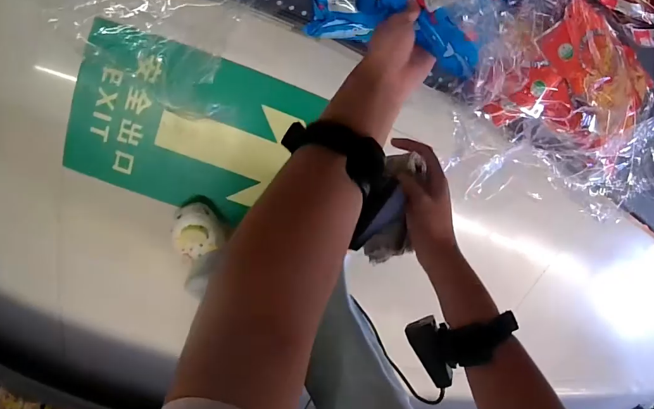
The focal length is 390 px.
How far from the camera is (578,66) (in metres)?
0.400

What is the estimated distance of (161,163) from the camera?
700 millimetres

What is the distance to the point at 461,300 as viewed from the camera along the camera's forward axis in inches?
13.00

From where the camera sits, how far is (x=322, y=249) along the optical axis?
0.818 ft

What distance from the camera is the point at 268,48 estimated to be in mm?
586

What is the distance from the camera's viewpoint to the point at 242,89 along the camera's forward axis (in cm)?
65.3

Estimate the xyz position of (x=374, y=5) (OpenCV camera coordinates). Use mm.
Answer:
(40, -193, 340)

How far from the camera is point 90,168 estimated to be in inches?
26.15

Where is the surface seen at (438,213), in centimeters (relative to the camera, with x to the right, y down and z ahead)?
(9.9, 0.8, 33.9)

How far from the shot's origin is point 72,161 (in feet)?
2.139

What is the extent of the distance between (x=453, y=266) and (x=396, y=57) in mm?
193

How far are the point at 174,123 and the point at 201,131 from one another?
5.9 cm

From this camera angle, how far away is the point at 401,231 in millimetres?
359

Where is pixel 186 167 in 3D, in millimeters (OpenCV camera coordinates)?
(-270, -72, 710)
